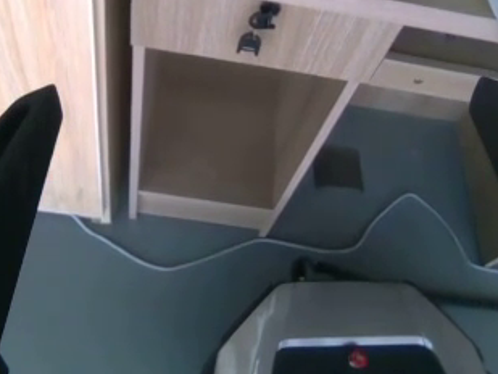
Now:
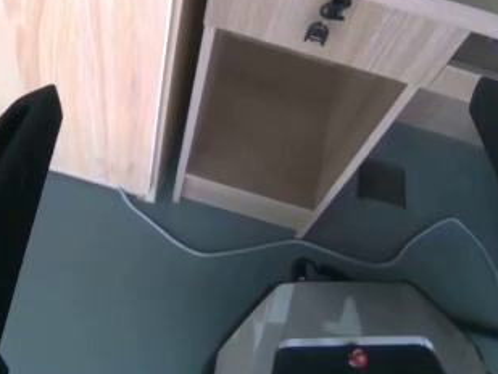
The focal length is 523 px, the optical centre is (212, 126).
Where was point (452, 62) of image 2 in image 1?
[388, 55]
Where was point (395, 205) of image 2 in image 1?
[353, 189]
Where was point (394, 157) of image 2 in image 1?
[344, 141]
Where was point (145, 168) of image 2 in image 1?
[95, 192]
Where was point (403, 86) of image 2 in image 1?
[344, 83]
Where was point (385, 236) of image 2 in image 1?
[347, 221]
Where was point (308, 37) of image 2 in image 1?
[241, 49]
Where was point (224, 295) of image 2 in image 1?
[194, 308]
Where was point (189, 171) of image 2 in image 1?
[141, 188]
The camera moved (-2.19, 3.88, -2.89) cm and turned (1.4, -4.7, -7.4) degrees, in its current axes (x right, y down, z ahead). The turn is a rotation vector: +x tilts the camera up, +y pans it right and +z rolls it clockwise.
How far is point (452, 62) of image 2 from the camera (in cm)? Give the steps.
Match in image 1: (388, 55)
Lens distortion: small
Corrected for the turn = (388, 55) rotated by (-1.4, 4.7, 7.4) degrees = (444, 93)
Shift in y = 93 − 62 = 31 px
Pixels from centre = 93 − 126 = -33 px
Depth = (focal length × move down − pixels from centre × move ahead) ÷ shift = (523 × 3.88 − (-33) × (-2.89)) ÷ 31 = (2029.24 − 95.37) ÷ 31 = 1933.87 ÷ 31 = 62.4 cm
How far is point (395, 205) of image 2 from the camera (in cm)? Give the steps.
Match in image 1: (353, 189)
Lens distortion: small
Corrected for the turn = (353, 189) rotated by (-1.4, 4.7, 7.4) degrees = (390, 225)
Shift in y = 225 − 205 = 20 px
Pixels from centre = 225 − 126 = 99 px
Depth = (focal length × move down − pixels from centre × move ahead) ÷ shift = (523 × 3.88 − 99 × (-2.89)) ÷ 20 = (2029.24 − (-286.11)) ÷ 20 = 2315.35 ÷ 20 = 115.8 cm
